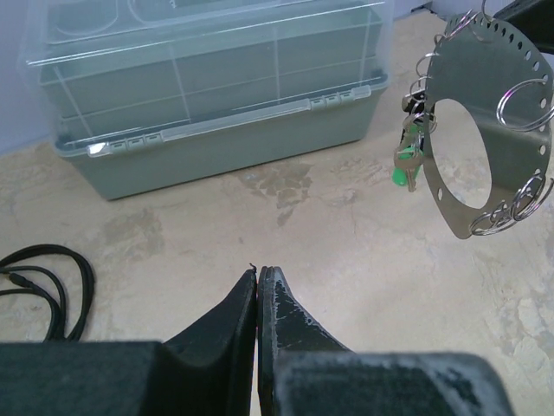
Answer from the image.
Where along the depth axis is pixel (59, 183), counting from the camera?
(1) 1006 mm
(2) 546 mm
2
Give me the range from the camera to pixel (288, 108).
(1) 269 mm
(2) 458 mm
2
Pixel (406, 244) is how far from the camera?
(1) 212 mm
(2) 688 mm
(3) 465 mm
(4) 314 mm
3
